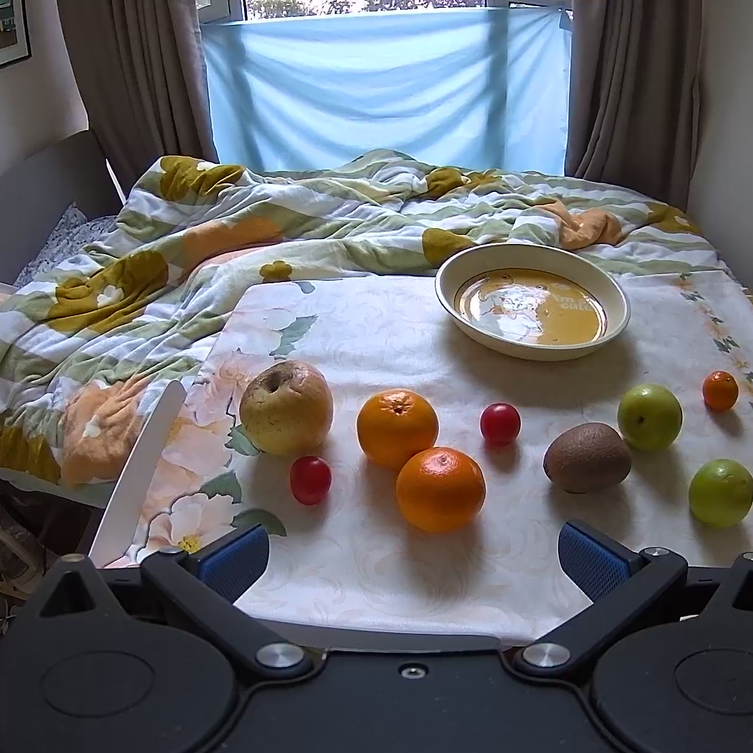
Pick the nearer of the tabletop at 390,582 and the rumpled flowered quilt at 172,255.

the tabletop

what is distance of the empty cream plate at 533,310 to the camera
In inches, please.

~18 in

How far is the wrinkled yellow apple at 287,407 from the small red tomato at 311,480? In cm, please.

~5 cm

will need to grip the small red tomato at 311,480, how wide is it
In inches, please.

~1 in

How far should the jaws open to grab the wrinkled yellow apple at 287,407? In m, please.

~0.07 m

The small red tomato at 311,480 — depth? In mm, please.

~303 mm

